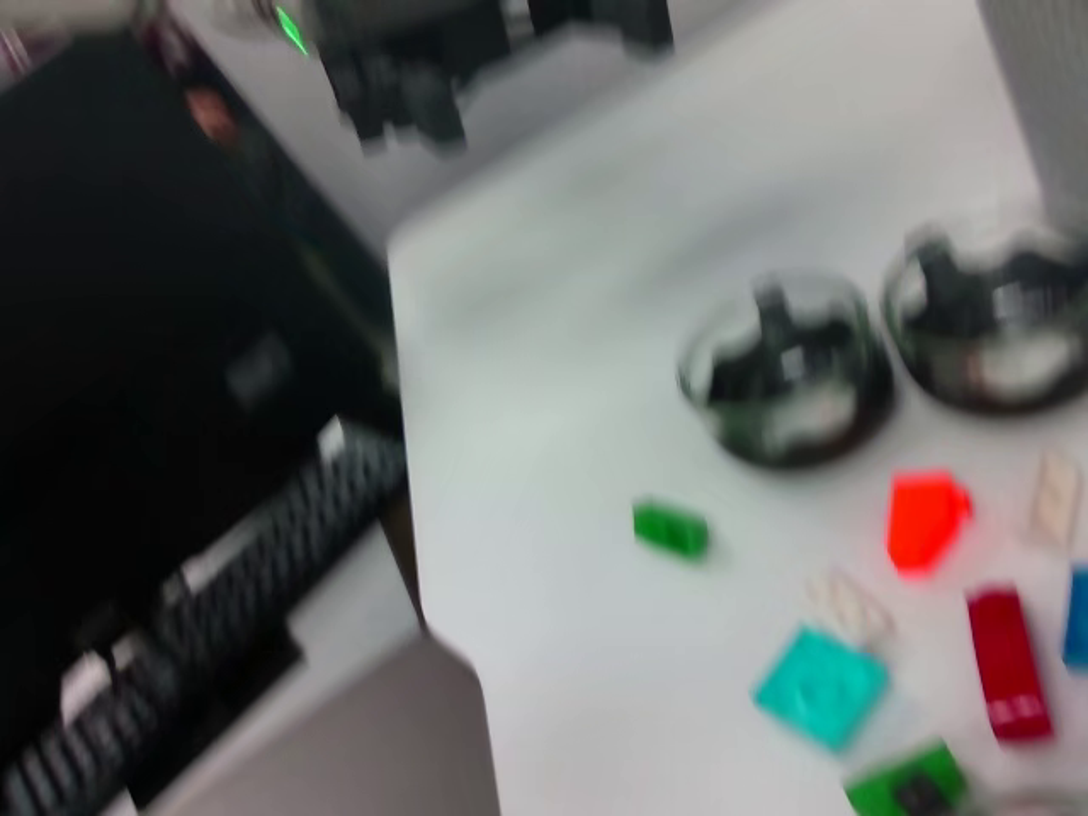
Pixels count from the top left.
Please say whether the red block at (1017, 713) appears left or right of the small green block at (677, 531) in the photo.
right
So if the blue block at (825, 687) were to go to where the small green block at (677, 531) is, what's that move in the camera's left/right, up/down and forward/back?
left by 36 mm, then up by 39 mm, then forward by 80 mm
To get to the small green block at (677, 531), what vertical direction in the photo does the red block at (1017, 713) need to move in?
up
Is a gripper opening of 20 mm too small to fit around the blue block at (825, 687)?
yep
